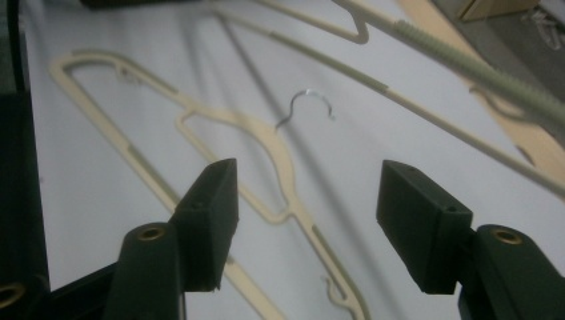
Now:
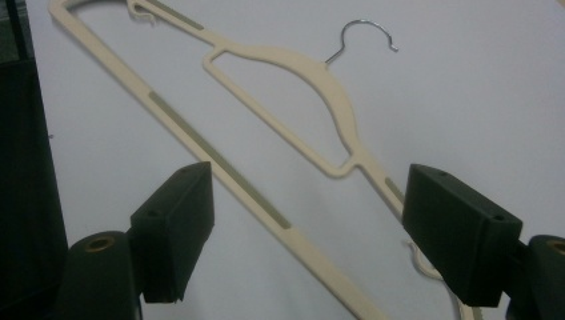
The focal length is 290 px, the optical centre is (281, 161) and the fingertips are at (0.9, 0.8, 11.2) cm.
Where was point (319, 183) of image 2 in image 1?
[259, 227]
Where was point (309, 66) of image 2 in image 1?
[262, 129]
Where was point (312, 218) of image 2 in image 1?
[251, 256]
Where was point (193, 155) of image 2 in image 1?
[161, 201]
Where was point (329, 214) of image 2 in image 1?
[265, 253]
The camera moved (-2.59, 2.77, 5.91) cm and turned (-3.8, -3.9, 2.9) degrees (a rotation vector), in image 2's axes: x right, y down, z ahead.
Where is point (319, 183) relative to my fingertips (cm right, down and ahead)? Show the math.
In image 1: (259, 227)
Lens distortion: small
Without the rotation = (259, 227) rotated by (3.8, 3.9, -2.9) degrees = (282, 207)
Parallax in x = 282 − 319 = -37 px
Pixels from centre = 282 − 281 = 1 px
Depth = (focal length × move right − pixels from centre × move ahead) / parallax = (290 × (-2.59) − 1 × 5.91) / (-37) = (-751.1 − 5.91) / (-37) = -757.01 / (-37) = 20.5 cm
Right of the camera = (x − centre x) × depth / focal length = (319 − 281) × 20.5 / 290 = 2.7 cm
Down from the camera = (y − centre y) × depth / focal length = (183 − 161) × 20.5 / 290 = 1.6 cm
Offset = (right, down, depth) − fingertips = (2.7, 1.6, 20.5) − (0.9, 0.8, 11.2) = (1.8, 0.8, 9.3) cm
If I closed now, would that point be between the fingertips? no
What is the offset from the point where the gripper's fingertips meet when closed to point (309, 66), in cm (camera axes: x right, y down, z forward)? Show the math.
In image 1: (262, 129)
Lens distortion: small
Without the rotation = (262, 129) rotated by (3.8, 3.9, -2.9) degrees = (280, 110)
Parallax in y = 110 − 66 = 44 px
Pixels from centre = 110 − 161 = -51 px
Depth = (focal length × move down − pixels from centre × move ahead) / parallax = (290 × 2.77 − (-51) × 5.91) / 44 = (803.3 − (-301.41)) / 44 = 1104.71 / 44 = 25.1 cm
Right of the camera = (x − centre x) × depth / focal length = (309 − 281) × 25.1 / 290 = 2.4 cm
Down from the camera = (y − centre y) × depth / focal length = (66 − 161) × 25.1 / 290 = -8.2 cm
Offset = (right, down, depth) − fingertips = (2.4, -8.2, 25.1) − (0.9, 0.8, 11.2) = (1.5, -9.0, 13.9) cm
If I closed now, would that point be between the fingertips? no
